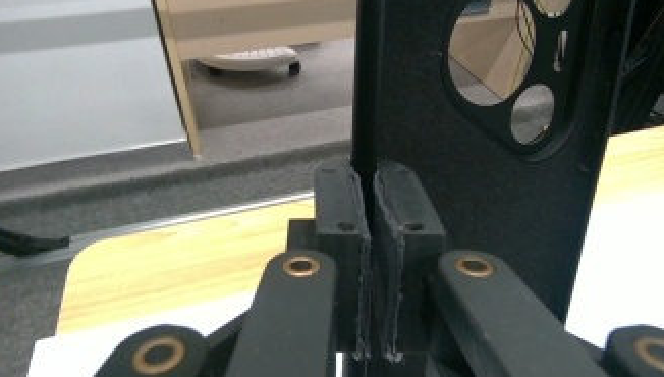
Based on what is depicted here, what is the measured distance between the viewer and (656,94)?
137.6 centimetres

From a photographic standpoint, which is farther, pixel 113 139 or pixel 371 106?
pixel 113 139

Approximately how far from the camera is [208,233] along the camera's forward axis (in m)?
0.360

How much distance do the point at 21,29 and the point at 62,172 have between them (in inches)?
18.29

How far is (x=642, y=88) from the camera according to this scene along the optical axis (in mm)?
1354

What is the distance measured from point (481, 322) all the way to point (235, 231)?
1.045 ft

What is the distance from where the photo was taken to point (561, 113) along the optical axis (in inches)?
4.88

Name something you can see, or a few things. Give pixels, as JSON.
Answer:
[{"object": "case", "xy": [483, 88]}]

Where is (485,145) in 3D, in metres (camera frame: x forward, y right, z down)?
(0.126, 0.043, -0.012)

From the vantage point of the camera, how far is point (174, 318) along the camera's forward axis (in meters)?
0.279

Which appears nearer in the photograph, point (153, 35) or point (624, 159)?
point (624, 159)

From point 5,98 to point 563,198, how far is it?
136.1 centimetres

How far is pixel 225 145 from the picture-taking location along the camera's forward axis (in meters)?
1.473

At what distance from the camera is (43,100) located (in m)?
1.145

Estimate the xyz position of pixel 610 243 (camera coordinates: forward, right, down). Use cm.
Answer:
(33.0, 20.3, 4.0)

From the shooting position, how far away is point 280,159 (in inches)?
55.71

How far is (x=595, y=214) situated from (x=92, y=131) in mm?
1285

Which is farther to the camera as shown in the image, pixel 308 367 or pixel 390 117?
pixel 390 117
